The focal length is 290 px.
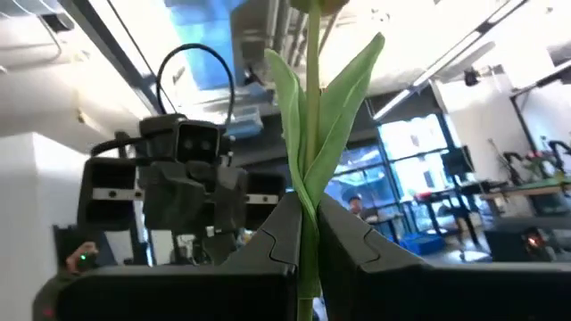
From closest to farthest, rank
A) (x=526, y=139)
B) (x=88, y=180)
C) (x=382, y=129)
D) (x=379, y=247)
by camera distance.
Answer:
1. (x=379, y=247)
2. (x=88, y=180)
3. (x=526, y=139)
4. (x=382, y=129)

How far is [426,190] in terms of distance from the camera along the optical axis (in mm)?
4490

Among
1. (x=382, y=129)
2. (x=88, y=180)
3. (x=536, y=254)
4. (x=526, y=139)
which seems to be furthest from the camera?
(x=382, y=129)

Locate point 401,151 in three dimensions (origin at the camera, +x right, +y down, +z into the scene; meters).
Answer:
(1.896, -0.143, 4.645)

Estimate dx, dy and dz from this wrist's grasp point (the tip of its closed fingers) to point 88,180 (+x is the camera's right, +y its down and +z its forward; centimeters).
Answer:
(-17.3, -0.1, 12.7)

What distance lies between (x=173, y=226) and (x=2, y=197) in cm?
373.9

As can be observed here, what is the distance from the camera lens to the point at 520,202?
10.015 feet

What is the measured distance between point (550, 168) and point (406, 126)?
2.04 meters

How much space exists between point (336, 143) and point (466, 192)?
4.12m

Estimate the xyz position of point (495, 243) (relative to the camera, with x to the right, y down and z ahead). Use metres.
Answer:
(2.175, 0.866, 2.937)

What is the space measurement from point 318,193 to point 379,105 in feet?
16.39

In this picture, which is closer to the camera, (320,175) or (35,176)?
(320,175)

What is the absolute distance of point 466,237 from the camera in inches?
158.29

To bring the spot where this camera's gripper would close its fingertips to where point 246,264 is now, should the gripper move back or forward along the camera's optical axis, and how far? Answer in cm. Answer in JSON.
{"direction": "back", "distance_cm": 5.2}

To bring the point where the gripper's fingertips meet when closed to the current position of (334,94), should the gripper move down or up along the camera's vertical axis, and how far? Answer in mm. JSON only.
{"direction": "up", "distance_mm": 43}

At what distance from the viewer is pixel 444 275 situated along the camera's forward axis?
3.5 cm

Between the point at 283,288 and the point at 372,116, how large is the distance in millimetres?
5006

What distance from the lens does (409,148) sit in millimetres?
4646

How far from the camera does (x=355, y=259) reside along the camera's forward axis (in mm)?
61

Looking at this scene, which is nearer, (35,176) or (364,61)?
(364,61)

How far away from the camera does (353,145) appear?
15.335ft

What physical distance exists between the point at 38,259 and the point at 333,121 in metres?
3.64

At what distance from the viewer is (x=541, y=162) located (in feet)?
9.86

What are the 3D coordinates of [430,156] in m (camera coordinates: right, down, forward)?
(2.331, -0.056, 4.582)

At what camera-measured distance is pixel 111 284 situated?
0.107ft

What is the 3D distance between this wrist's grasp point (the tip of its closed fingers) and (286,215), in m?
0.03
